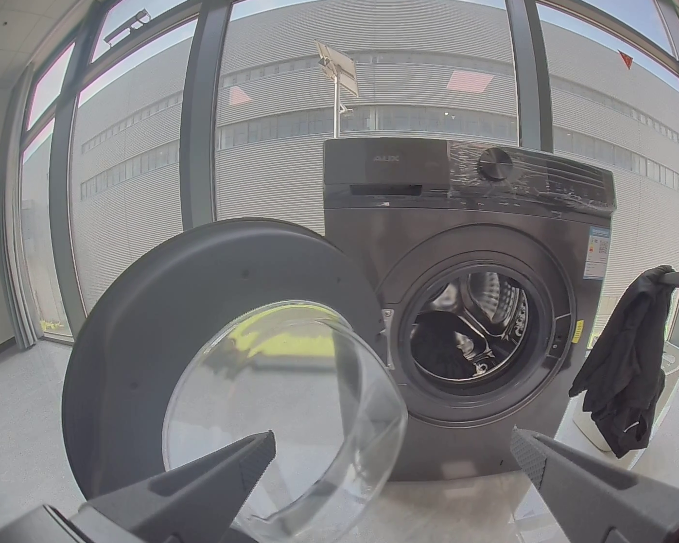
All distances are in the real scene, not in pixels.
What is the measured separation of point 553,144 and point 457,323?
0.91 m

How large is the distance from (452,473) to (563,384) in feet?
1.27

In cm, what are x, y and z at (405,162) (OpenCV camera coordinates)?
(10.5, -18.7, 40.6)

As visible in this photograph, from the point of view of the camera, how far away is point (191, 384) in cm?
19.0

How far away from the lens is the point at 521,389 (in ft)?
1.44

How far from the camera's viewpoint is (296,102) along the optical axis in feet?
3.45

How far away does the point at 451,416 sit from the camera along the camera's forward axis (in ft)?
1.57

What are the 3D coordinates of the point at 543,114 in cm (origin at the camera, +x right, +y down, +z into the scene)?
(77.0, -67.4, 73.2)

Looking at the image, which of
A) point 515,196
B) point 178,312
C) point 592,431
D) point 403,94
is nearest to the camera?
point 178,312

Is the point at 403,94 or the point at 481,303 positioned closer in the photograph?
the point at 481,303

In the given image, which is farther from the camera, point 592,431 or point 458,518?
point 592,431

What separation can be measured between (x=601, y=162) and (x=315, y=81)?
136.9 cm

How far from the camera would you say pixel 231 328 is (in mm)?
222

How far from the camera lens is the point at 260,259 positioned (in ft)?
0.79

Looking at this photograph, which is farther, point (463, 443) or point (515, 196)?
point (463, 443)

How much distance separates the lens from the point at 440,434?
0.49 metres

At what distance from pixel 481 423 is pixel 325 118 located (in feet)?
4.09

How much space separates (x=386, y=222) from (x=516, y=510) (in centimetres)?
79.3

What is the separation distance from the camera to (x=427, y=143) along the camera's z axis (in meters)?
0.40

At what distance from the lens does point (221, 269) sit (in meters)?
0.21

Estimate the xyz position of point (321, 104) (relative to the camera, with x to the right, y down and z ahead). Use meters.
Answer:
(-0.104, -0.735, 1.036)

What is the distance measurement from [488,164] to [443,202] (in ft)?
0.35

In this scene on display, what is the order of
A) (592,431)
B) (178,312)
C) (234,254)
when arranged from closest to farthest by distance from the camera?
(178,312) → (234,254) → (592,431)
